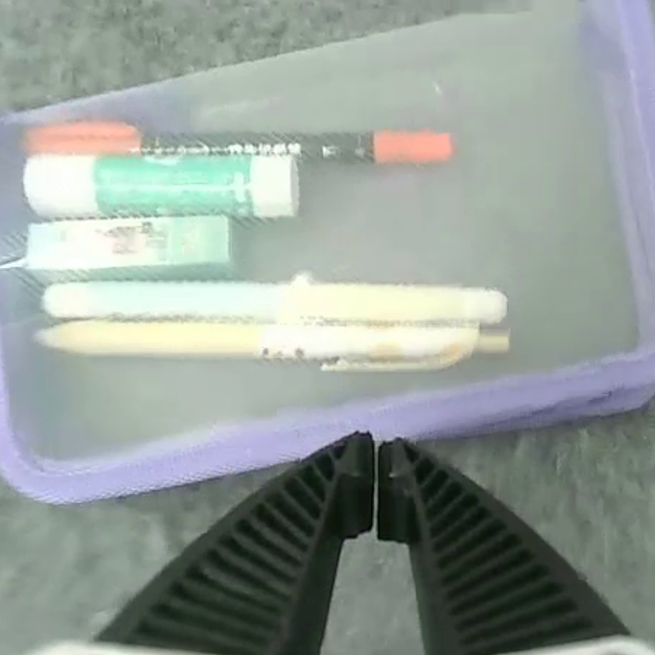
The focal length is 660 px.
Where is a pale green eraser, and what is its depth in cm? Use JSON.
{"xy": [121, 247], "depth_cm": 21.8}
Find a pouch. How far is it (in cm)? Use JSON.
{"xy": [413, 232], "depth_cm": 21.8}
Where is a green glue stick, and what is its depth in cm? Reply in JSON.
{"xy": [63, 184], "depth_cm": 22.1}
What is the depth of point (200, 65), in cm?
23.7
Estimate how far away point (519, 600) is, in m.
0.088
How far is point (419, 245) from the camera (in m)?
0.217
